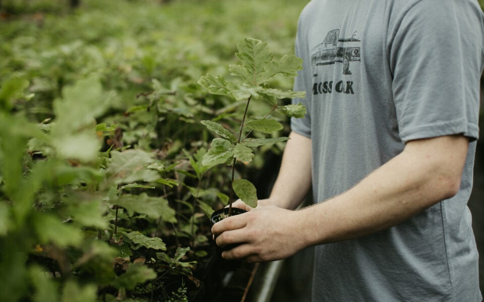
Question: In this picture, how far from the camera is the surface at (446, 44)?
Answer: 570mm.

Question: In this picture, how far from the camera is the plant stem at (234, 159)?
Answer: 672mm.

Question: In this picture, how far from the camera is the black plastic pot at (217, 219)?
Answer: 715mm.

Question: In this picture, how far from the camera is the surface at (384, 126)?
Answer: 690mm.

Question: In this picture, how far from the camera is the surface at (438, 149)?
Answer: 579mm.

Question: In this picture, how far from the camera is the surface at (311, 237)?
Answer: 642mm.

